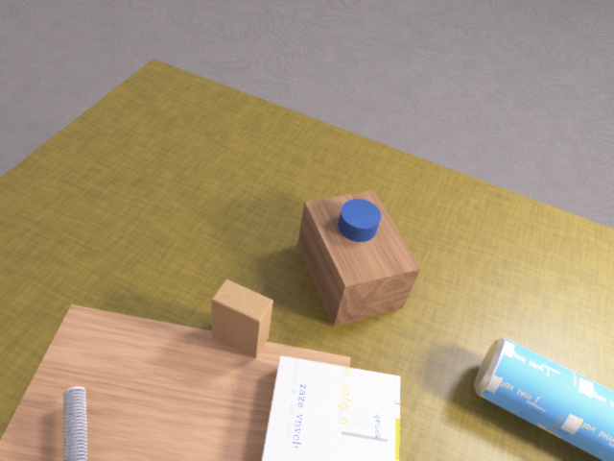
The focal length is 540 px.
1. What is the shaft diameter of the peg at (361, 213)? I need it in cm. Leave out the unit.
3.6
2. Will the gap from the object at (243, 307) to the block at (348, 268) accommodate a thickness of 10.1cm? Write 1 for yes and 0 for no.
0
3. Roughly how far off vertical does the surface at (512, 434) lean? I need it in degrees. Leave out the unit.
90
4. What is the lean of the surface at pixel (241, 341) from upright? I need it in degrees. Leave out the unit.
0
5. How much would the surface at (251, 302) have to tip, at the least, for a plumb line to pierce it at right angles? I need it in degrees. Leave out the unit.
0
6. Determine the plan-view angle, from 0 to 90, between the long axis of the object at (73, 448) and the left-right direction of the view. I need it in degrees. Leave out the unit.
74
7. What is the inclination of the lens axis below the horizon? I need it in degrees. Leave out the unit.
48
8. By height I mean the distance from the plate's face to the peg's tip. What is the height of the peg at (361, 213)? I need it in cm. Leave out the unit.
1.8
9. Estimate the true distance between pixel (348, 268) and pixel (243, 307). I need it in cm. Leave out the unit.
9.8
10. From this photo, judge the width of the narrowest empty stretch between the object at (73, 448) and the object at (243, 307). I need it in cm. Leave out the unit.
10.7
